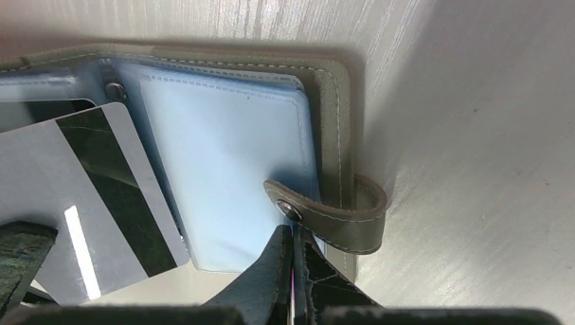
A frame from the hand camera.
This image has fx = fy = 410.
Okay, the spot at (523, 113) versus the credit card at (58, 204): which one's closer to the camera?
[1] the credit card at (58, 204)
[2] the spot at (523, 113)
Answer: 2
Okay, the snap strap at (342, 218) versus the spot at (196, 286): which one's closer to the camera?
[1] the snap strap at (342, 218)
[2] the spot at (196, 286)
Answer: 1
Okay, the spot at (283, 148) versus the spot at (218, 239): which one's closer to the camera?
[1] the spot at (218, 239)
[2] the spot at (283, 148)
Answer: 2
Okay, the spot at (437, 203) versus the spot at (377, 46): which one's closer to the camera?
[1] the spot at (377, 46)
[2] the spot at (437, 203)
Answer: 1
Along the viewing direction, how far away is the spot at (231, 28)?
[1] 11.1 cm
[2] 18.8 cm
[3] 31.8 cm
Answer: 1
